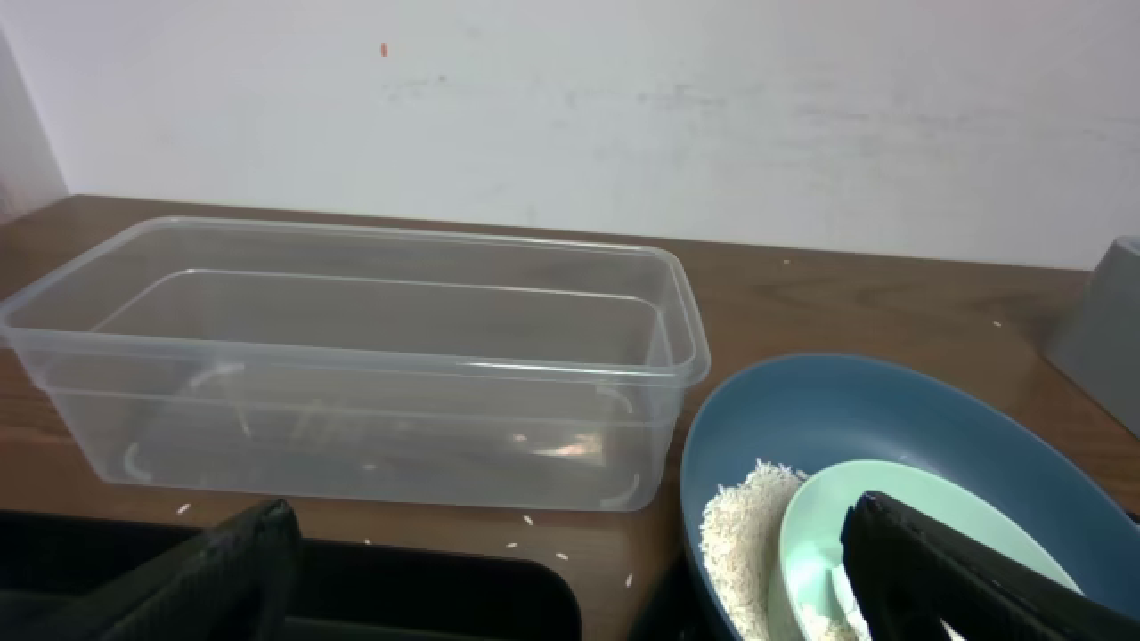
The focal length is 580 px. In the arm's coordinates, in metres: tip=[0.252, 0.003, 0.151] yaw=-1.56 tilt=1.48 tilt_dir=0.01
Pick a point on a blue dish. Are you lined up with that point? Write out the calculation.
Blue dish: at (891, 419)
Going straight down, the gripper lands: below the image
Offset right in the image: about 0.180 m
Offset up in the image: about 0.174 m
Image right, in the arm's axes = (cos(yaw), sin(yaw)) = (cos(-1.56), sin(-1.56)) = (0.011, -1.000)
Image up, in the arm's axes = (-sin(yaw), cos(yaw)) = (1.000, 0.011)
Move = offset right * image right + offset up * image up = 0.180 * (0.011, -1.000) + 0.174 * (1.000, 0.011) = (0.176, -0.178) m
New position = tip + move = (0.252, 0.003) + (0.176, -0.178) = (0.428, -0.175) m
Length of the move = sqrt(0.176^2 + (-0.178)^2) = 0.250 m
Lined up (within 0.02 m)? 0.250 >= 0.02, so no
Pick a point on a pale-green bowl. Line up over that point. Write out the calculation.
Pale-green bowl: at (816, 520)
Going straight down, the gripper lands: below the image
Offset right in the image: about 0.123 m
Offset up in the image: about 0.116 m
Image right, in the arm's axes = (cos(yaw), sin(yaw)) = (cos(-1.56), sin(-1.56)) = (0.011, -1.000)
Image up, in the arm's axes = (-sin(yaw), cos(yaw)) = (1.000, 0.011)
Move = offset right * image right + offset up * image up = 0.123 * (0.011, -1.000) + 0.116 * (1.000, 0.011) = (0.117, -0.122) m
New position = tip + move = (0.252, 0.003) + (0.117, -0.122) = (0.369, -0.119) m
Length of the move = sqrt(0.117^2 + (-0.122)^2) = 0.169 m
Lined up before moving (within 0.02 m)? 0.169 >= 0.02, so no
